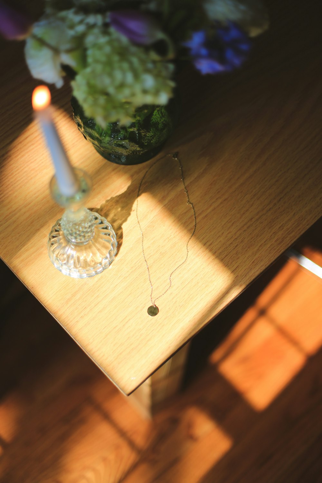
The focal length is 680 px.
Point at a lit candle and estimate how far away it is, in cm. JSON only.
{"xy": [53, 141], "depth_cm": 64.4}
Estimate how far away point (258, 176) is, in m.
0.91
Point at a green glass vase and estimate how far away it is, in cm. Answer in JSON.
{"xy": [132, 134], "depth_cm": 81.1}
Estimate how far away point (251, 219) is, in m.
0.88
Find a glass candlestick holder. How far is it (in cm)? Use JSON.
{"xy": [80, 234], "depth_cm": 82.9}
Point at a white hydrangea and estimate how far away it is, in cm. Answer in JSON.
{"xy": [119, 78], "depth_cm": 65.1}
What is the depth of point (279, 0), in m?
1.04
